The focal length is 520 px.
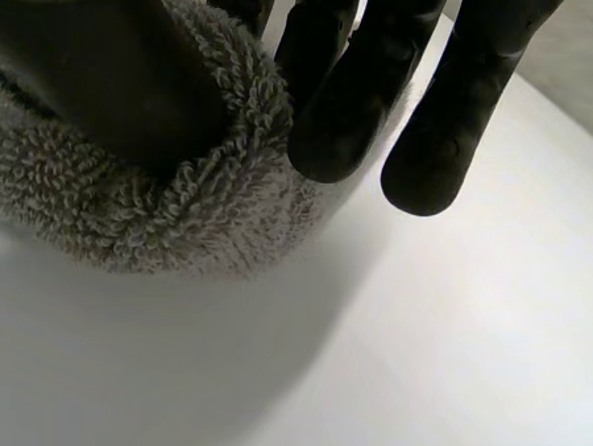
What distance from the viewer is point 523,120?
18.97 inches

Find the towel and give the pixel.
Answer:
[107, 207]

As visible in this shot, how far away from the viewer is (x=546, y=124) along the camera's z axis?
0.515 metres

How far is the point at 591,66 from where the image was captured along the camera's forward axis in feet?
1.879

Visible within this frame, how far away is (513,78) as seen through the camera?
22.91 inches

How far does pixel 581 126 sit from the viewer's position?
0.596 metres

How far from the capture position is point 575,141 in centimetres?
53.1
